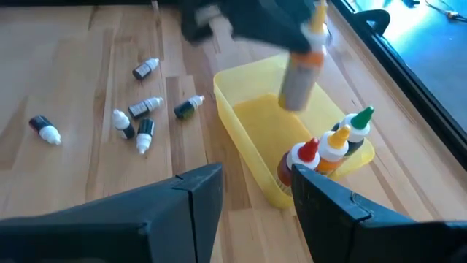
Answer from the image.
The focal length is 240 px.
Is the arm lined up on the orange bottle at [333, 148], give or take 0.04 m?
No
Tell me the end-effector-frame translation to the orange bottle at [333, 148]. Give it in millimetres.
right by 79, down by 37 and forward by 108
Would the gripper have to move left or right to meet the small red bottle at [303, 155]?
right
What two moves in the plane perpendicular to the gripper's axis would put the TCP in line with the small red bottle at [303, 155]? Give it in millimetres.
right by 49 and down by 40
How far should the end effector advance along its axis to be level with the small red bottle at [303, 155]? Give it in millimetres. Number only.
99
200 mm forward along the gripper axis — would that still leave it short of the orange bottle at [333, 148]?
No
